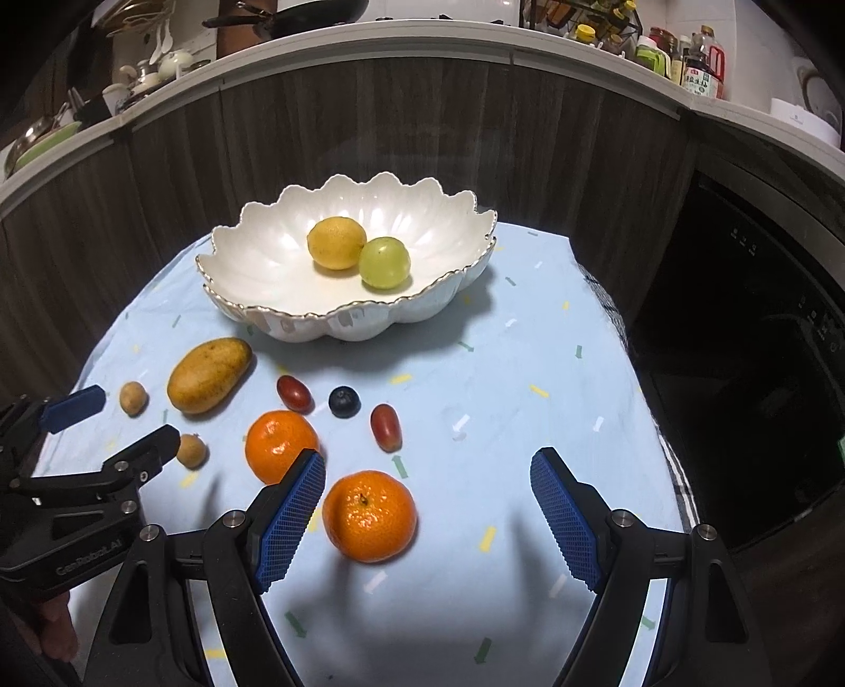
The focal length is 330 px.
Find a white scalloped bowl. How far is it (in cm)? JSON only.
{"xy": [253, 295], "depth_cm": 27.9}
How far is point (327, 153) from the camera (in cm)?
53.6
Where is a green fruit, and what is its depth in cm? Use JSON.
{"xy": [385, 262], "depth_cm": 27.5}
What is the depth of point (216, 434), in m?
0.193
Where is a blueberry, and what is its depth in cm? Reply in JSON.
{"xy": [345, 401], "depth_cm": 20.9}
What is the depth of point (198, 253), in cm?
36.2
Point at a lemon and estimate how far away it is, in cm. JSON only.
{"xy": [336, 243], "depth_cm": 28.6}
